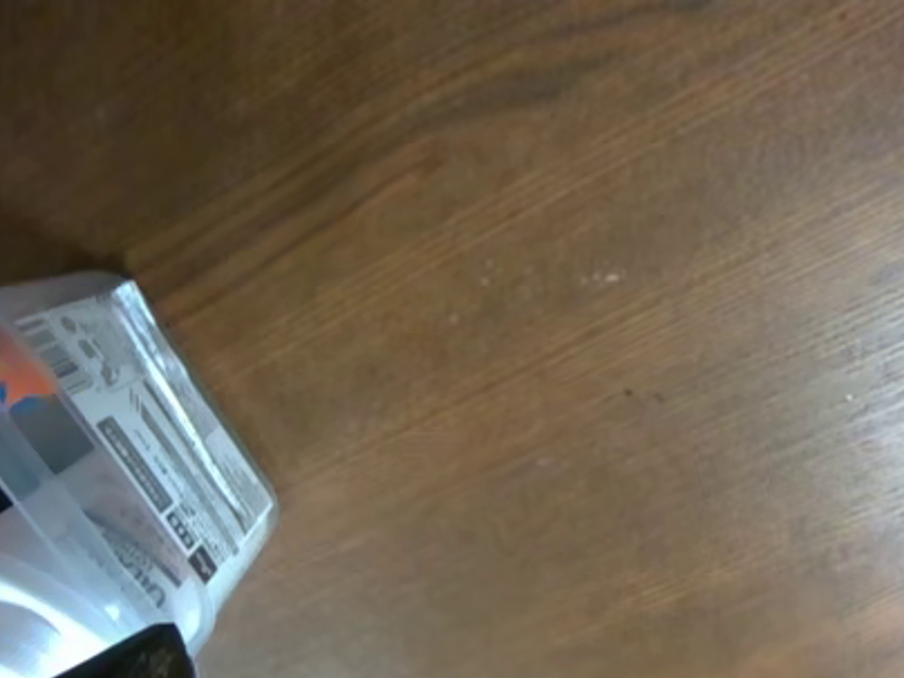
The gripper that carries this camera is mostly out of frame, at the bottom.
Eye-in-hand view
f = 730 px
The Euclidean distance from the gripper fingertips to the container @ 115,551 is 142 mm.
